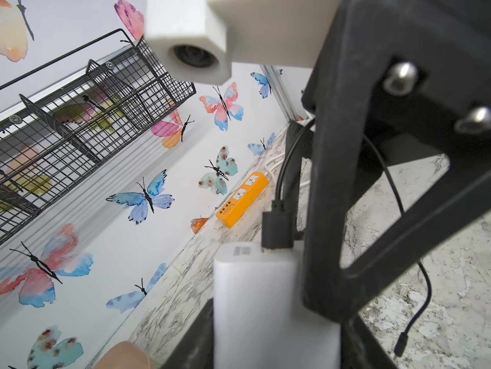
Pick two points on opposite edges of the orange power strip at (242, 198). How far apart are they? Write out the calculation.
Physical span ≈ 15.8 cm
Edge pixels: (222, 221), (264, 175)
Apparent span = √((264 − 222)² + (221 − 175)²) = 62 px
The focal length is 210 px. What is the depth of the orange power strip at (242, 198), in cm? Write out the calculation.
Distance from the camera = focal length × physical span ÷ apparent span = 210 × 15.8 ÷ 62 = 53.5 cm
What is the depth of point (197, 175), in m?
0.612
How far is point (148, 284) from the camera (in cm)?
50.5
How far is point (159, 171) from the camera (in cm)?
54.0
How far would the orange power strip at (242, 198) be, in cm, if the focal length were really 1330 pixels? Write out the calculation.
Distance from the camera = focal length × physical span ÷ apparent span = 1330 × 15.8 ÷ 62 = 338.9 cm
